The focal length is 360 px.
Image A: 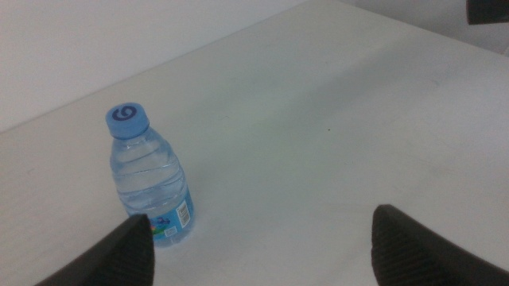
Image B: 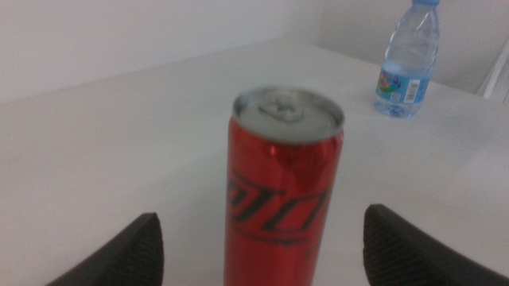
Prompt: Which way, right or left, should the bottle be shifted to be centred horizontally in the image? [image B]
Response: left

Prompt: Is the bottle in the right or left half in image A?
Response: left

